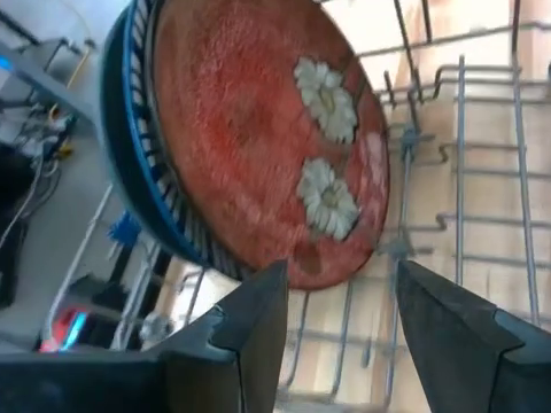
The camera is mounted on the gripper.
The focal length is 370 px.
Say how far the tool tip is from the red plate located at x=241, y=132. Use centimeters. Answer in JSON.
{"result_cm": 13.8}
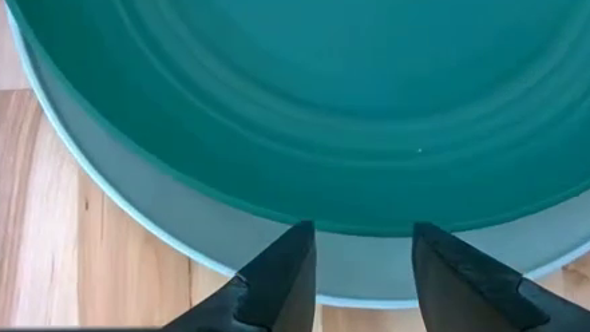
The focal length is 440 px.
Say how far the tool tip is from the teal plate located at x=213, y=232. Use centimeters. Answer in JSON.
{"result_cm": 6.3}
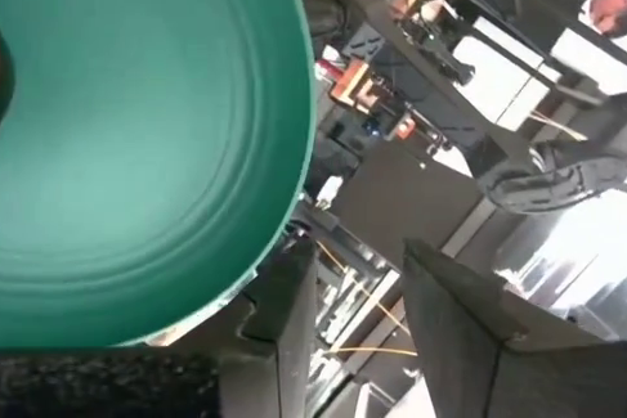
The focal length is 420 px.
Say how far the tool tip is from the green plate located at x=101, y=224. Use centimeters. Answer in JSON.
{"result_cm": 15.2}
